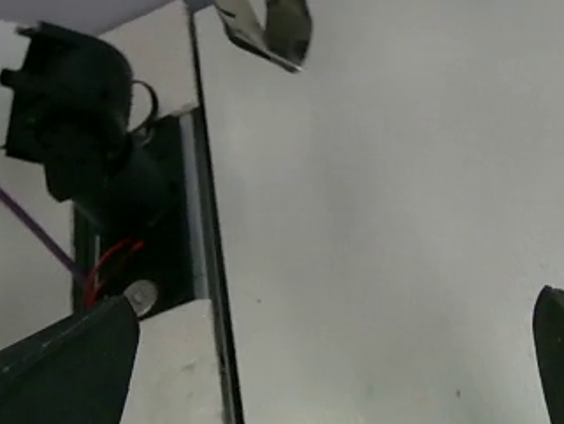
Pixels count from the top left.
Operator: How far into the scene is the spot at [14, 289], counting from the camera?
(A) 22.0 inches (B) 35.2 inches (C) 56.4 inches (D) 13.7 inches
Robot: A
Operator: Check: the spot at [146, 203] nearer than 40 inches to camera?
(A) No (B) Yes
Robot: B
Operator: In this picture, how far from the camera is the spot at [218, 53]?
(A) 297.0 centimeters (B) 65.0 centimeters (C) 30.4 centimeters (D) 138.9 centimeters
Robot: B
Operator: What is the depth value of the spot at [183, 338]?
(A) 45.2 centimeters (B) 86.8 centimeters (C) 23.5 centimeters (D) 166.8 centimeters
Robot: A
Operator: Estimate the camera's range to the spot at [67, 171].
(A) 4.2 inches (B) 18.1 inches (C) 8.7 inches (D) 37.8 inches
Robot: B
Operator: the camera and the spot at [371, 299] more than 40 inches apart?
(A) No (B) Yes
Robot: A
